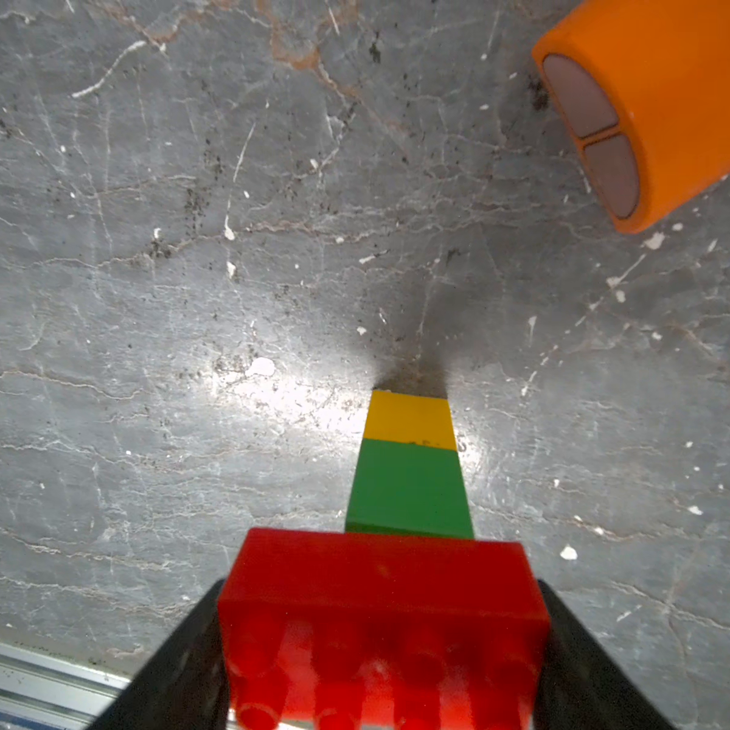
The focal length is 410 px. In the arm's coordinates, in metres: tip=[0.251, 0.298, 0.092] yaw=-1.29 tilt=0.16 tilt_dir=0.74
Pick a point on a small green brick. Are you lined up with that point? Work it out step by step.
Small green brick: pixel (407, 497)
Where the gripper would land: (386, 599)
Offset right in the image ~ 0.004 m
Offset up in the image ~ 0.011 m
Image right, in the arm's axes = (cos(yaw), sin(yaw)) = (cos(-1.29), sin(-1.29)) = (0.277, -0.961)
Image up, in the arm's axes = (-sin(yaw), cos(yaw)) = (0.961, 0.277)
Move = offset right * image right + offset up * image up = 0.004 * (0.277, -0.961) + 0.011 * (0.961, 0.277) = (0.012, -0.001) m
New position = tip + move = (0.251, 0.298) + (0.012, -0.001) = (0.263, 0.297) m
Length of the move = sqrt(0.012**2 + (-0.001)**2) = 0.012 m
Lined up (within 0.02 m)? 0.012 < 0.02, so yes
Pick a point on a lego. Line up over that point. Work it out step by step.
Lego: pixel (375, 629)
Where the gripper would land: (386, 599)
Offset right in the image ~ -0.001 m
Offset up in the image ~ 0.009 m, ignoring height (the point only appears below the landing spot because of the viewpoint)
Image right, in the arm's axes = (cos(yaw), sin(yaw)) = (cos(-1.29), sin(-1.29)) = (0.277, -0.961)
Image up, in the arm's axes = (-sin(yaw), cos(yaw)) = (0.961, 0.277)
Move = offset right * image right + offset up * image up = -0.001 * (0.277, -0.961) + 0.009 * (0.961, 0.277) = (0.008, 0.003) m
New position = tip + move = (0.251, 0.298) + (0.008, 0.003) = (0.259, 0.301) m
Length of the move = sqrt(0.008**2 + 0.003**2) = 0.009 m
Lined up before moving (within 0.02 m)? 0.009 < 0.02, so yes
